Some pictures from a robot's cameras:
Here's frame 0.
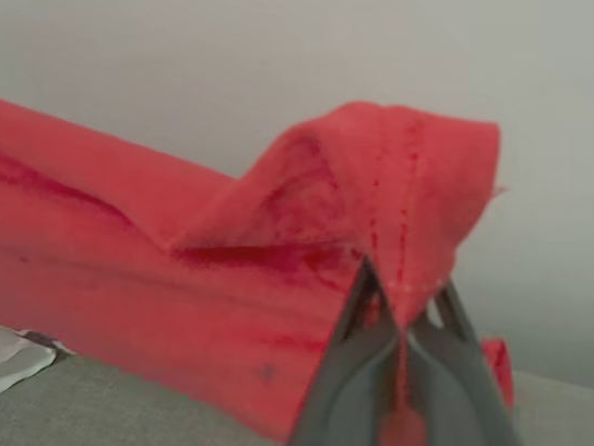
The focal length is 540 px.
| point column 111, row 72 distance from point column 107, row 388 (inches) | 7.9 |
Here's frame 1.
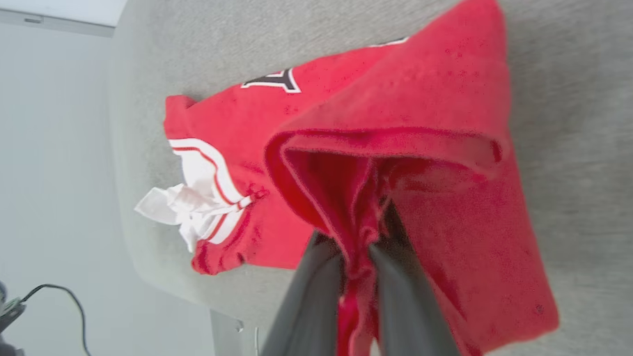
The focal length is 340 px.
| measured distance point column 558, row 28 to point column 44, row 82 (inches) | 44.4 |
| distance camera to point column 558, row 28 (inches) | 4.9 |
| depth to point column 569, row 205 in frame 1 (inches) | 5.1 |
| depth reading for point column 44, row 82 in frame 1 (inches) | 35.9 |
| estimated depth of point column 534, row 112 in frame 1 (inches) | 5.3 |
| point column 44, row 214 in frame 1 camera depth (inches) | 34.7 |
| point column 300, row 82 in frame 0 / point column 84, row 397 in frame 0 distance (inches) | 8.3 |
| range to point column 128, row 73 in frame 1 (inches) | 22.6 |
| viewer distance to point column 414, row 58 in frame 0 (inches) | 11.5 |
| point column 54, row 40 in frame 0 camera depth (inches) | 14.6 |
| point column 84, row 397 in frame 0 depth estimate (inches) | 11.6 |
